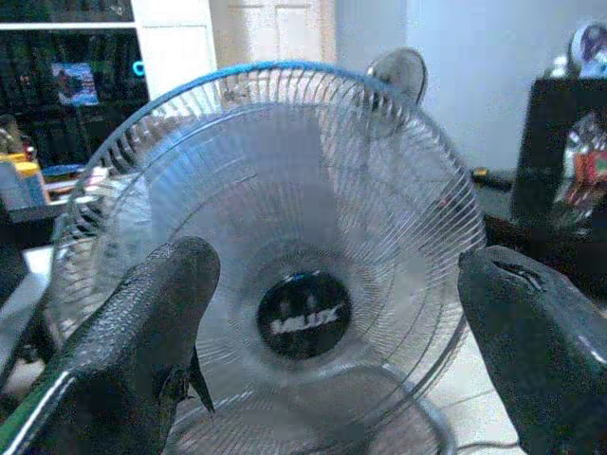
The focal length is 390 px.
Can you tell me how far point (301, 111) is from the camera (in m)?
0.308

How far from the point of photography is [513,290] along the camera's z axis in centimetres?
7.7

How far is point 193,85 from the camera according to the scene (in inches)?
11.25

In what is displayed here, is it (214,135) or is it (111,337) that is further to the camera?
(214,135)

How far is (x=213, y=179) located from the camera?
293 mm

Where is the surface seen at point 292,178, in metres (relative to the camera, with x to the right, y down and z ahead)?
(-0.011, -0.039, 0.310)

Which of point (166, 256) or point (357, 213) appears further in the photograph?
point (357, 213)

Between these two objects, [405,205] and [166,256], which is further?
[405,205]

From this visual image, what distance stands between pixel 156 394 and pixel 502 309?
0.224 feet

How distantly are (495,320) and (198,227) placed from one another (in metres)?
0.240

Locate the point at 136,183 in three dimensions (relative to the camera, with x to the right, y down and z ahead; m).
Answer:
(-0.123, -0.032, 0.281)

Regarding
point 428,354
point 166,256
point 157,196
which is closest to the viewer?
point 166,256

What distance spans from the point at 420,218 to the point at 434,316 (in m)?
0.097

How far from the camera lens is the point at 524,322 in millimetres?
73

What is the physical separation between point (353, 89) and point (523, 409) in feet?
0.916

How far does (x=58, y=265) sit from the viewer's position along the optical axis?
0.280 m

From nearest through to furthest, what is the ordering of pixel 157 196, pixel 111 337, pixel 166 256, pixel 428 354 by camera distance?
pixel 111 337 < pixel 166 256 < pixel 157 196 < pixel 428 354

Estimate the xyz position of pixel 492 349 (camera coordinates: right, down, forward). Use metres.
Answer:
(0.040, 0.027, 0.084)

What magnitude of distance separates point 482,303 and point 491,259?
1.1 centimetres

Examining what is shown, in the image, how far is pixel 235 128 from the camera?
0.297 m

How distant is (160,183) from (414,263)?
0.746ft

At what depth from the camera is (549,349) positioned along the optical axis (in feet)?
0.221

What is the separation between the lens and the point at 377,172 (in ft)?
1.079
